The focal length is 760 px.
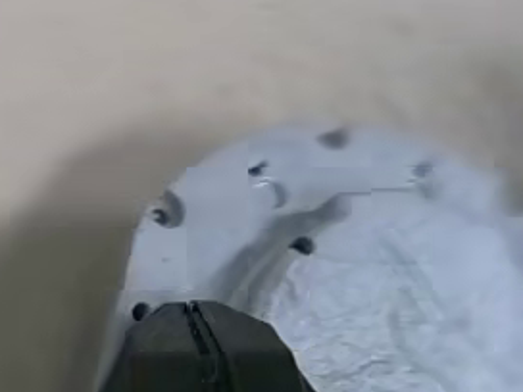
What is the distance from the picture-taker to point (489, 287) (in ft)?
0.43

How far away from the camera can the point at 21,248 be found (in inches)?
5.00

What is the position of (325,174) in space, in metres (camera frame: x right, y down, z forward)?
(0.010, -0.003, 0.128)

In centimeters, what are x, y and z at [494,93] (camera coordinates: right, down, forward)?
(6.2, -2.7, 22.3)

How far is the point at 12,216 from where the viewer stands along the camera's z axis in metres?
0.13

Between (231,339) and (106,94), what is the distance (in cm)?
8.6

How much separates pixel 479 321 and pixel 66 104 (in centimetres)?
8.4

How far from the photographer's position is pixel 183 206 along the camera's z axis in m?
0.12

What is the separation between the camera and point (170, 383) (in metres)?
0.07

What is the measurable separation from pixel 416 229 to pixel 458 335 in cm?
1.8

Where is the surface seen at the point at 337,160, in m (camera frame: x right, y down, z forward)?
(0.012, -0.006, 0.131)

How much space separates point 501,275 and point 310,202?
35 mm

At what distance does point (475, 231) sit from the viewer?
13.4 centimetres

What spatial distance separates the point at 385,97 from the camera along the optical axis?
0.20 meters

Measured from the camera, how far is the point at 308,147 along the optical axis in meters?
0.13

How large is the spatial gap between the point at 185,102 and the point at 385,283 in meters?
0.06

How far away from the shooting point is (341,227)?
121 millimetres
